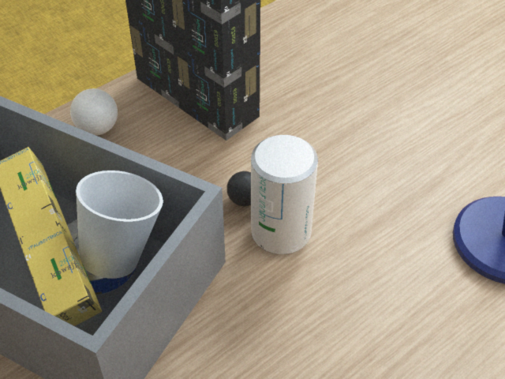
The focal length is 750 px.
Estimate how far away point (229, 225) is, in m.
0.838
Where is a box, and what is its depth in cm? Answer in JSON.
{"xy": [46, 240], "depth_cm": 70.9}
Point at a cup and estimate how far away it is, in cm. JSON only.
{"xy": [110, 236], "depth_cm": 68.7}
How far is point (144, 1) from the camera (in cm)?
88.1
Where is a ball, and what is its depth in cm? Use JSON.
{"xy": [94, 111], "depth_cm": 89.2}
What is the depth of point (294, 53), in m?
1.039
